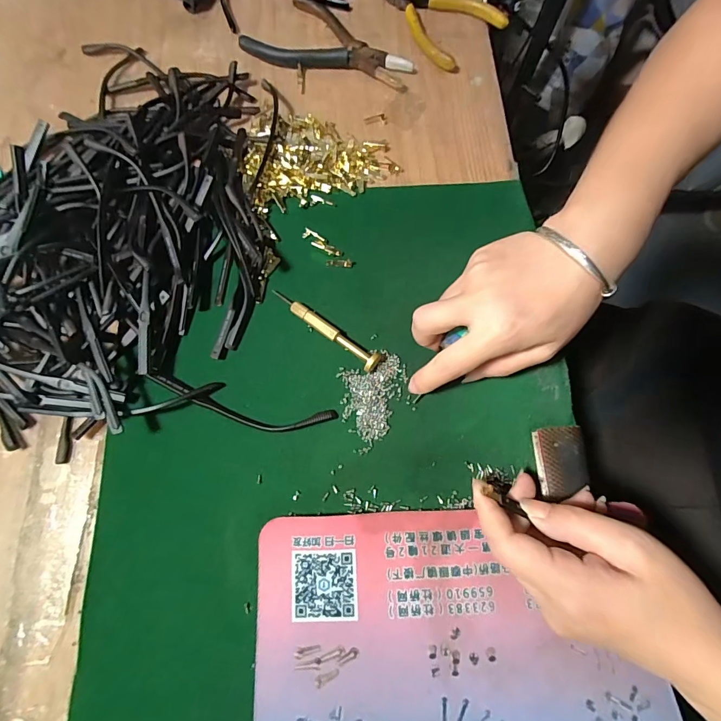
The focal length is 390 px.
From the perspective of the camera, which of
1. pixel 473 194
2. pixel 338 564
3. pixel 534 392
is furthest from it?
pixel 473 194

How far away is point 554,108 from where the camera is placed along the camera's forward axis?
3.804 ft

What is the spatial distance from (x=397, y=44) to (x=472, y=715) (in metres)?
0.507

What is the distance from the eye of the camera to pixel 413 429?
26.5 cm

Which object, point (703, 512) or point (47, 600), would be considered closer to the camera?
point (47, 600)

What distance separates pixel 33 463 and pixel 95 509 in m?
0.054

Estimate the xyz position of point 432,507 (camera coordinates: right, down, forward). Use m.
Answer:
(0.046, 0.094, 0.251)

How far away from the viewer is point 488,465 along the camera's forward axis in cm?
25.8

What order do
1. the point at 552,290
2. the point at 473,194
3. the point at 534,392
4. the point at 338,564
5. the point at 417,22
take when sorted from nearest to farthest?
the point at 552,290 → the point at 338,564 → the point at 534,392 → the point at 473,194 → the point at 417,22

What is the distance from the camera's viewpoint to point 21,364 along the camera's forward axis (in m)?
0.264

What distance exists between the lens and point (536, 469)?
0.258 metres

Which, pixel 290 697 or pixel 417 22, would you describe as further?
pixel 417 22

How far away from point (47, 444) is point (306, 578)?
194 millimetres

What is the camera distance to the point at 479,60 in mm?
359

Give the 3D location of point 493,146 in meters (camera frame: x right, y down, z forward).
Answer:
(0.112, -0.181, 0.332)

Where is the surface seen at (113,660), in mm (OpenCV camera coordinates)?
(-145, 176, 230)

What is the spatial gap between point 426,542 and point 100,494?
0.697 ft

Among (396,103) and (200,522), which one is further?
(396,103)

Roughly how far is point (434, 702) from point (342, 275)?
0.271m

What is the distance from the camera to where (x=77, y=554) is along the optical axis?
24.7cm

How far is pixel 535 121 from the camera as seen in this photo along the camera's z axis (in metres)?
1.195

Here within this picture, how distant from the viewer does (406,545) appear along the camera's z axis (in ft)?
0.795

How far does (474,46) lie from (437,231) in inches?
8.05
